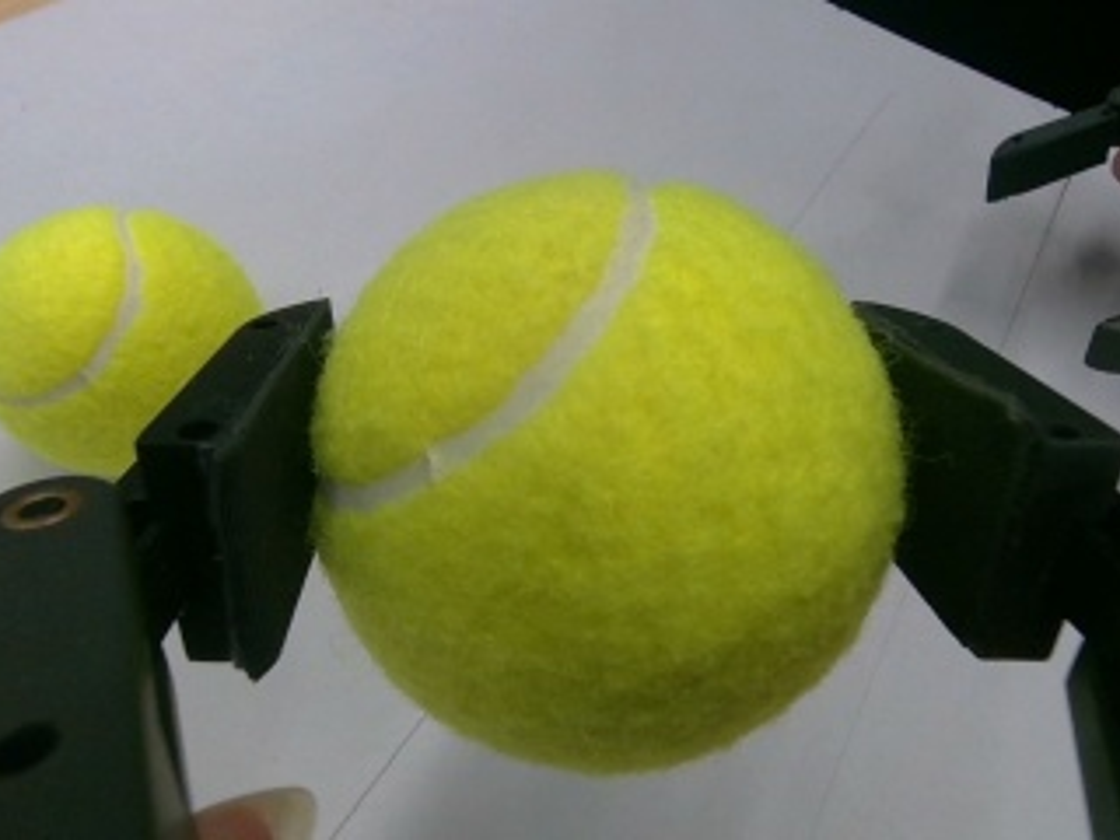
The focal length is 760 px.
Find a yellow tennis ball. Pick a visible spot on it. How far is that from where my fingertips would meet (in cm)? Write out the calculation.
Where the fingertips would meet: at (572, 387), depth ≈ 10.8 cm
Yellow tennis ball: at (607, 421), depth ≈ 7.2 cm
Ahead = object depth - fingertip depth = 7.2 - 10.8 = -3.6 cm
Right of the fingertips ≈ 0.2 cm
Down from the fingertips ≈ 0.5 cm
Distance = sqrt(ahead^2 + right^2 + down^2) = sqrt((-3.6)^2 + 0.2^2 + 0.5^2) = 3.6 cm
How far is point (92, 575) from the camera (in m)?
0.064
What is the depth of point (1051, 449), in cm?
7.5
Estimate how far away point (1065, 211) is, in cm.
35.2
